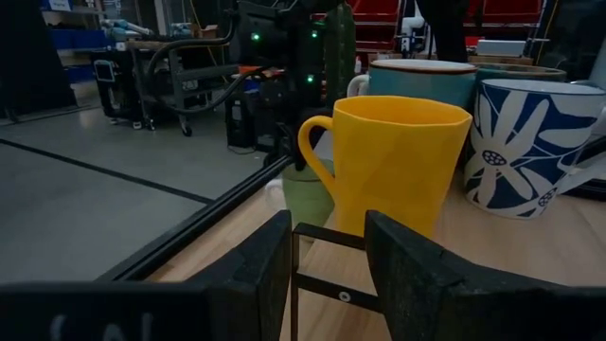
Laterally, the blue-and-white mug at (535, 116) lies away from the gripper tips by 16 cm right.
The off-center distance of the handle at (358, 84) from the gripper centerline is 4 cm right.
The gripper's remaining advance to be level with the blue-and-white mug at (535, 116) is 12 cm.
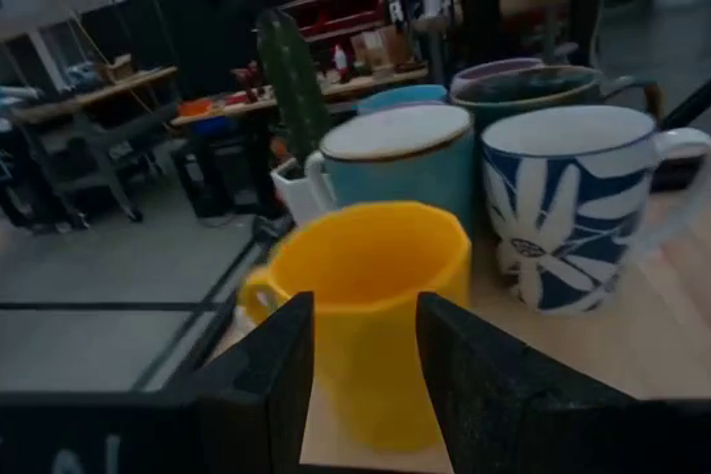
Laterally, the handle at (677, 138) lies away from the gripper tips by 16 cm right.
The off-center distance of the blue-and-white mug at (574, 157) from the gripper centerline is 10 cm right.
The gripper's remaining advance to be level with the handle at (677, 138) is 12 cm.
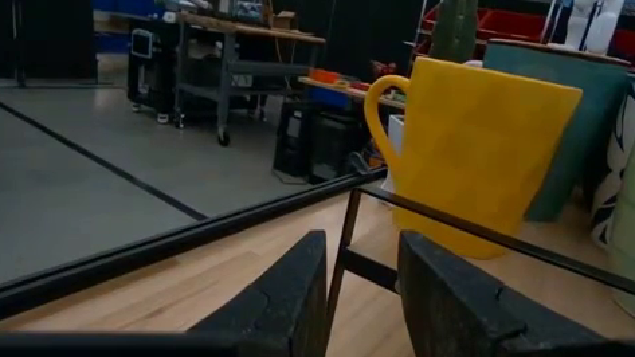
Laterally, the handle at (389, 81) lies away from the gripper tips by 3 cm right.
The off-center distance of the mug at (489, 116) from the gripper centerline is 7 cm right.
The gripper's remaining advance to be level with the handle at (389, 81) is 17 cm.
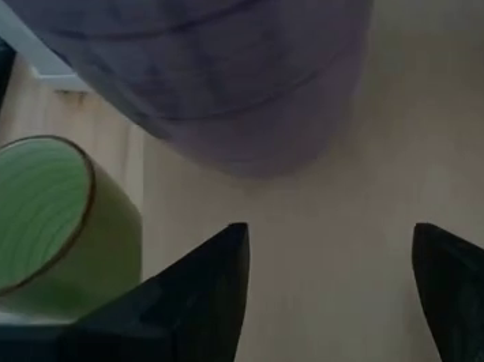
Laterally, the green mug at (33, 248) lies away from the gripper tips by 13 cm left.
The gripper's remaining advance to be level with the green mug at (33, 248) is 8 cm.
